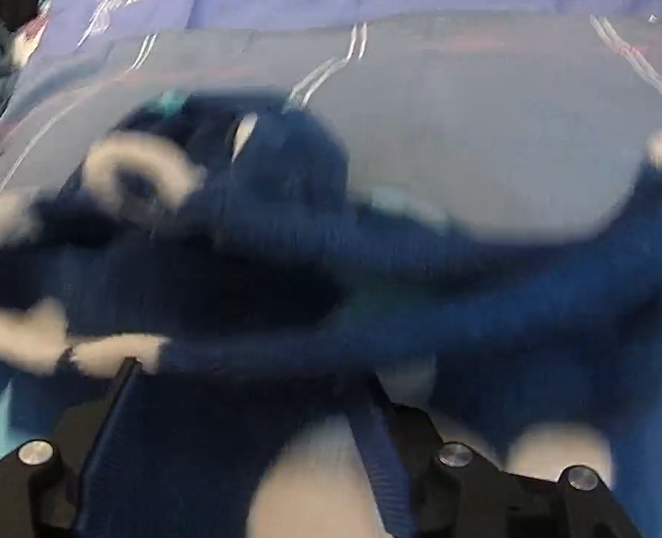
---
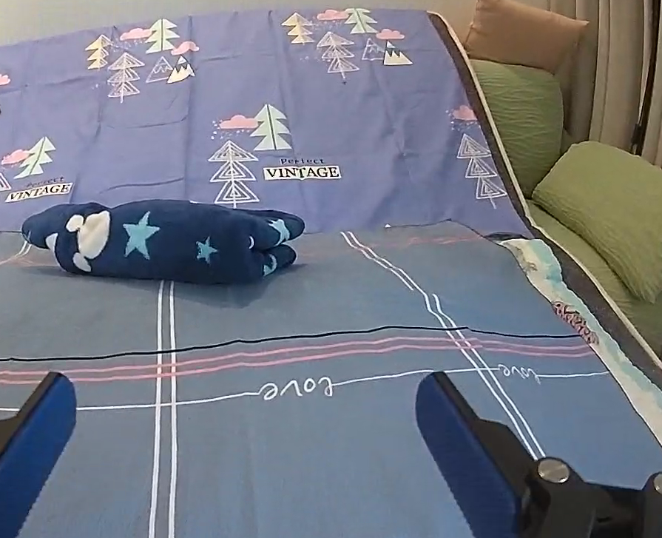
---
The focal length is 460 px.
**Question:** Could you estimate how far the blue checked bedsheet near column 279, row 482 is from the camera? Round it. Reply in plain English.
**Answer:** Close to 11 inches.

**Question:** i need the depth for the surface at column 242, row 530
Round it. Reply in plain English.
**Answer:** 10 inches, roughly.

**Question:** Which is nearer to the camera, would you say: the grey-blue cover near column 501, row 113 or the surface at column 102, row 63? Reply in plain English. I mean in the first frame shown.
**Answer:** The grey-blue cover near column 501, row 113 is in front.

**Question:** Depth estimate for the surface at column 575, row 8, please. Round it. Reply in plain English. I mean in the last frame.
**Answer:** That's 46 inches.

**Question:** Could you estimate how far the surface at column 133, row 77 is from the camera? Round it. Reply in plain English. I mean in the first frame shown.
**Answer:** About 19 inches from the camera.

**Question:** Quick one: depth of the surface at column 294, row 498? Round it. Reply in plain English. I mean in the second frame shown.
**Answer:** Depth: 11 inches.

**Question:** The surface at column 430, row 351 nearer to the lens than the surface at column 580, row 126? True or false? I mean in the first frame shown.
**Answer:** true

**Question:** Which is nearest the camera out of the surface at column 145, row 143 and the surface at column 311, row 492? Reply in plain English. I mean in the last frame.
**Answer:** Pretty sure it's the surface at column 311, row 492.

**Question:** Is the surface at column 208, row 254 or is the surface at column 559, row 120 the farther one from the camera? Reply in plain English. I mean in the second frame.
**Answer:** The surface at column 559, row 120, by depth.

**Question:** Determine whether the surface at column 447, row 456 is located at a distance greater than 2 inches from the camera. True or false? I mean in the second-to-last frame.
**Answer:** true

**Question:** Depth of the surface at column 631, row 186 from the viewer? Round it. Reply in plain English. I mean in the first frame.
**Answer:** That's 8 inches.

